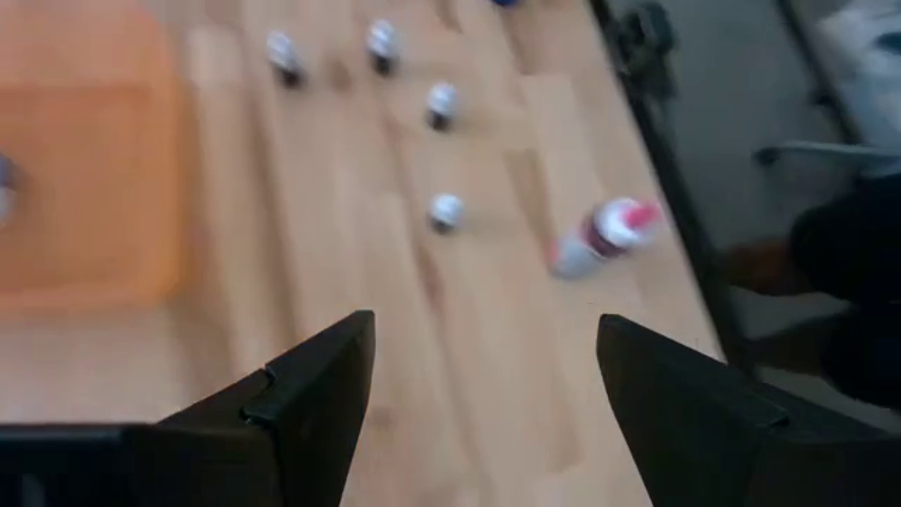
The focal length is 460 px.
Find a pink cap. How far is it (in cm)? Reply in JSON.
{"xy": [642, 216], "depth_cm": 26.5}
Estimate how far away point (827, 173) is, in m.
1.505
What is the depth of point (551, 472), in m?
0.331
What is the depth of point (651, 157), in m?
0.411
